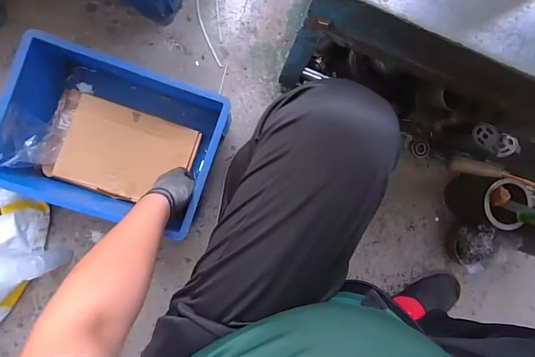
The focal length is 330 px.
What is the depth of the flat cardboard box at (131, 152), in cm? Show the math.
Edges: (52, 122), (190, 168)
Actual size ≈ 31.8 cm
Size in pixels = √((190 − 52)² + (168 − 122)²) = 145 px
Distance from the camera = focal length × actual size / size in pixels = 330 × 31.8 / 145 = 72.4 cm
